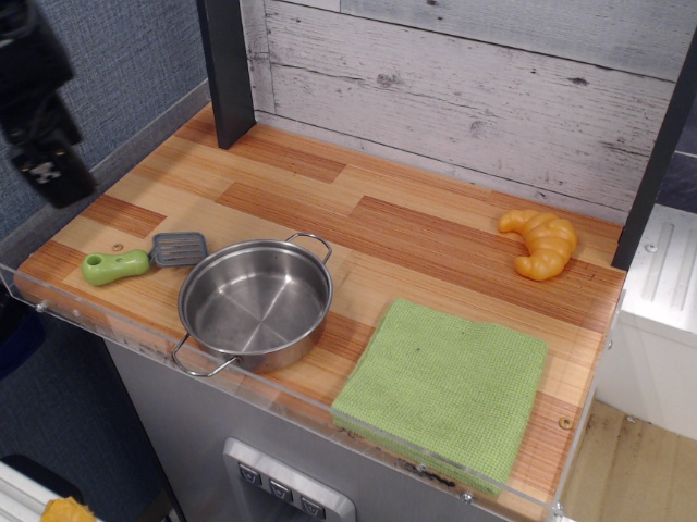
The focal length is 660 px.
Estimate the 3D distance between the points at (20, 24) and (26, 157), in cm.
6.5
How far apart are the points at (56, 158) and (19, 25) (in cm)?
6.7
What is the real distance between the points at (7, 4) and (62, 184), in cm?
9.8
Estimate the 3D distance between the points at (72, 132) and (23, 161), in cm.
8.0
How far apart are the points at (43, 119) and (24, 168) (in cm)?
4.3
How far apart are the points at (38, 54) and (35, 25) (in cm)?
1.6
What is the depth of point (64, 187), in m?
0.377
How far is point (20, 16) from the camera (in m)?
0.321
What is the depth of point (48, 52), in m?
0.338
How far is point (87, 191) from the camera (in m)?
0.386
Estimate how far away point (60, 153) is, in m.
0.352
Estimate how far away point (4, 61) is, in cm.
33.2
